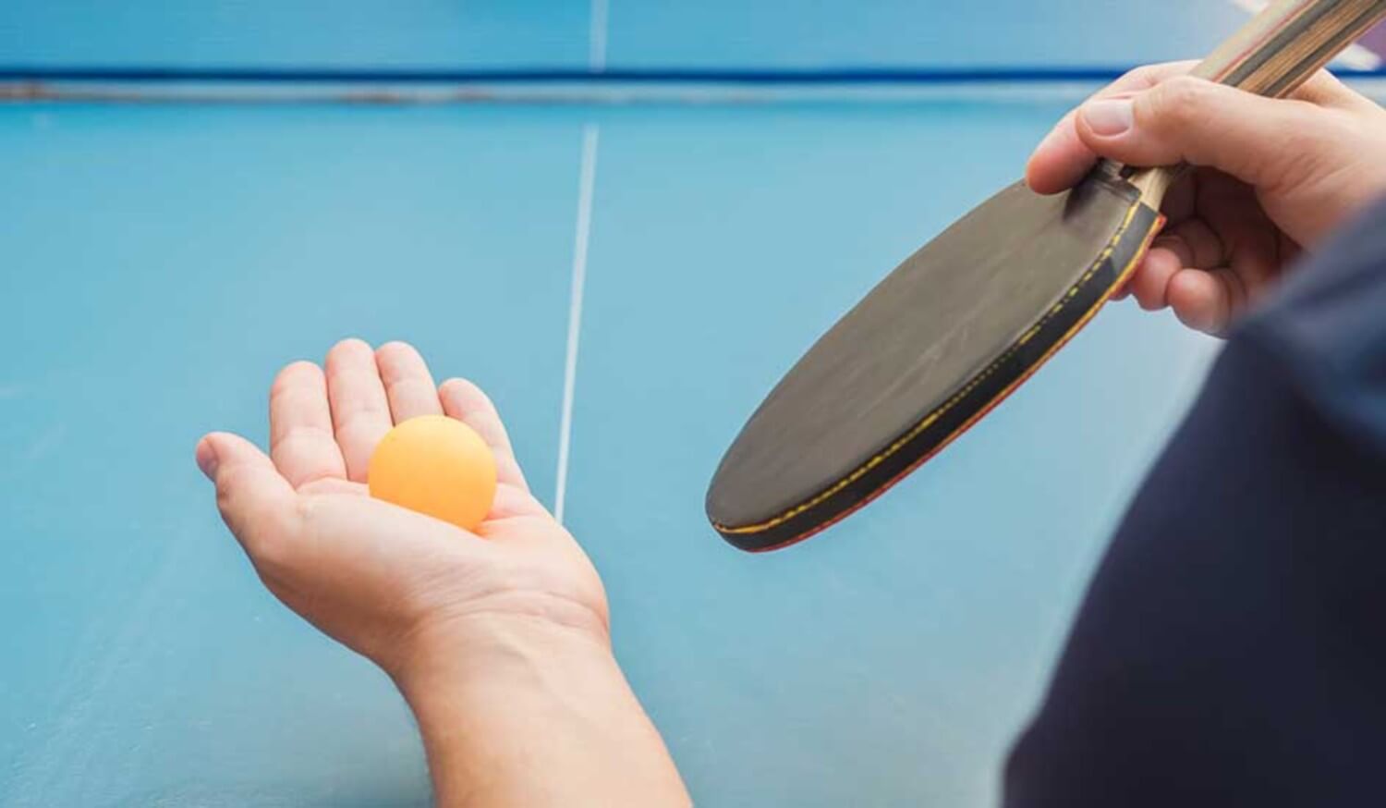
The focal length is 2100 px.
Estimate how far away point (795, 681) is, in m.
0.795
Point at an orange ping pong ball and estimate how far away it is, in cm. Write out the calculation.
Pixel: (435, 470)
Edges: (376, 450), (495, 489)
Apparent span = √((495 - 376)² + (489 - 450)²) = 125 px
Physical span ≈ 4.0 cm
Depth = focal length × physical span / apparent span = 2100 × 4.0 / 125 = 67.2 cm
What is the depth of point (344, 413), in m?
0.732
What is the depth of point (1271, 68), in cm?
66.1
